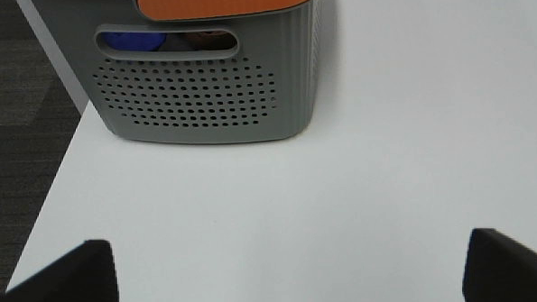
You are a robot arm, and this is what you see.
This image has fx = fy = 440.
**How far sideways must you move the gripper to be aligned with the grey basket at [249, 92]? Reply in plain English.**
The TCP must translate sideways to align with the grey basket at [249, 92], by 1.2 in left.

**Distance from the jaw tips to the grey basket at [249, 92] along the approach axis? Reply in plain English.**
The approach-axis offset between the TCP and the grey basket at [249, 92] is 12.4 in.

